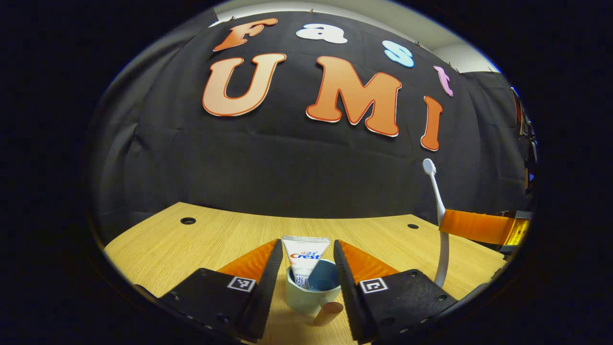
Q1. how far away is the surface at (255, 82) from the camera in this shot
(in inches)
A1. 17.8

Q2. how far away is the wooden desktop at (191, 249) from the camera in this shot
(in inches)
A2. 10.0

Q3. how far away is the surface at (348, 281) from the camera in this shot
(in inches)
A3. 2.8

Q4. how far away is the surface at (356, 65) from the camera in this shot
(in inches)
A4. 18.3

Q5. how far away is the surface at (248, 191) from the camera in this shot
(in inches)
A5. 21.2

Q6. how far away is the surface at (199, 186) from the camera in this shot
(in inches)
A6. 20.2

